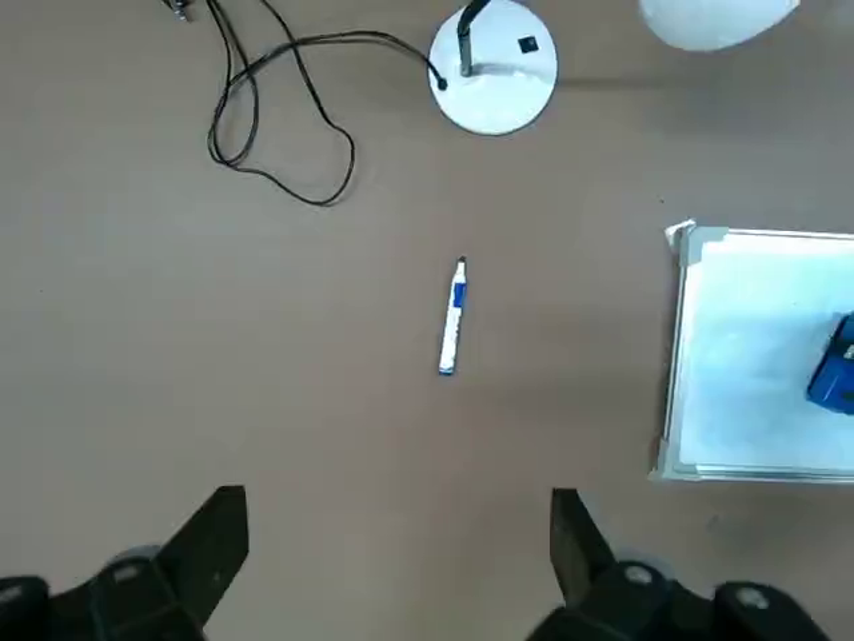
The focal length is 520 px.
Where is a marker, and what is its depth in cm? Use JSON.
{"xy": [458, 283], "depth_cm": 59.2}
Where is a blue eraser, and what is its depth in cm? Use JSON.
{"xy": [831, 386], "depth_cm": 56.6}
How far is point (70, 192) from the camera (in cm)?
58.7
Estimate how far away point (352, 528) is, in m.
0.631
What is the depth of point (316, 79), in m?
0.573
